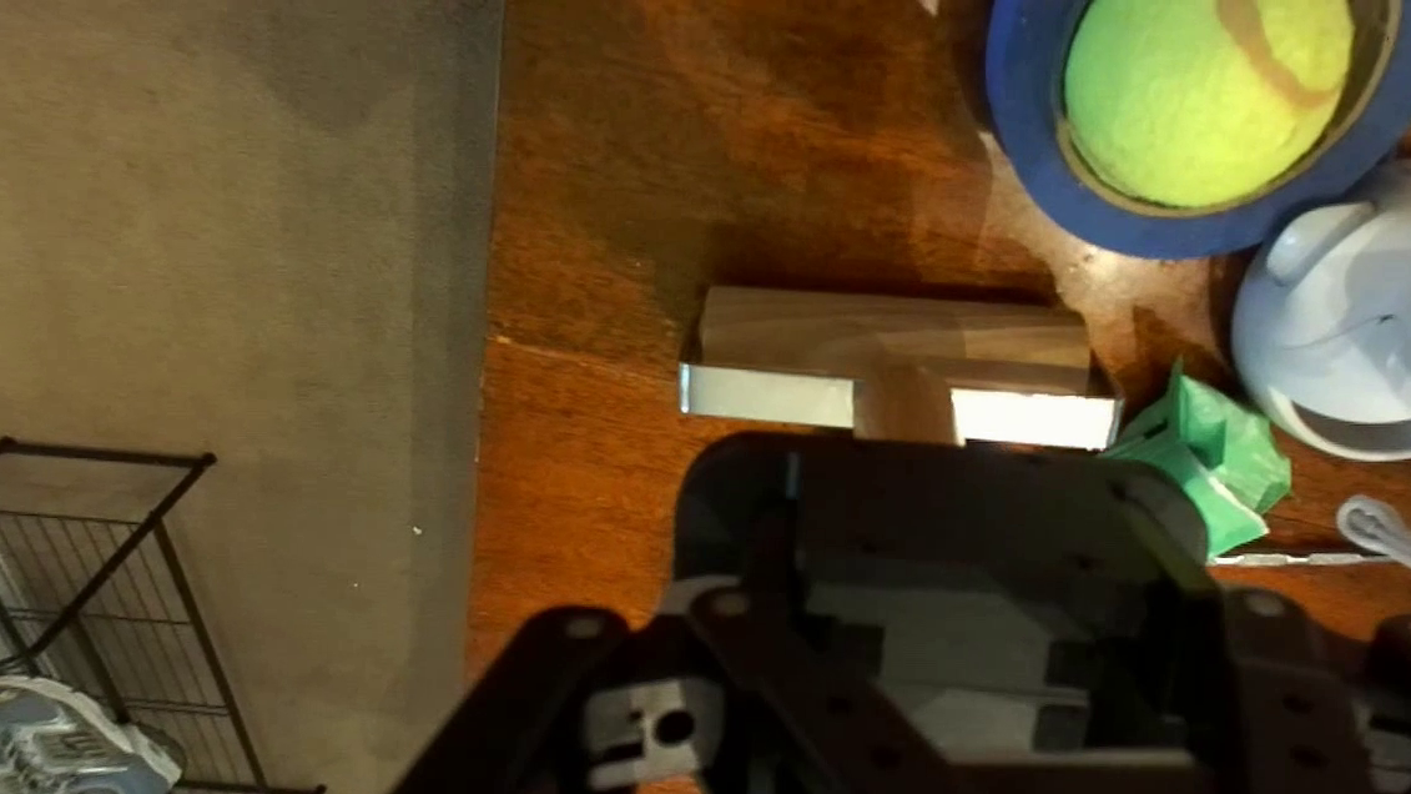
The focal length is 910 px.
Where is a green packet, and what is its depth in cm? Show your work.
Position in the image: (1195, 435)
Edge pixels: (1143, 410), (1267, 511)
Size in the image = sqrt((1267 - 1143)**2 + (511 - 410)**2) = 160 px
Physical size ~ 5.1 cm
Depth = focal length * physical size / size in the image = 910 * 5.1 / 160 = 29.0 cm
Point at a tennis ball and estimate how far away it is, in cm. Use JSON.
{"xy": [1200, 76], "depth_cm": 20.3}
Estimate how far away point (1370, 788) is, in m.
0.083
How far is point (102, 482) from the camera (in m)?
1.330
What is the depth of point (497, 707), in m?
0.100
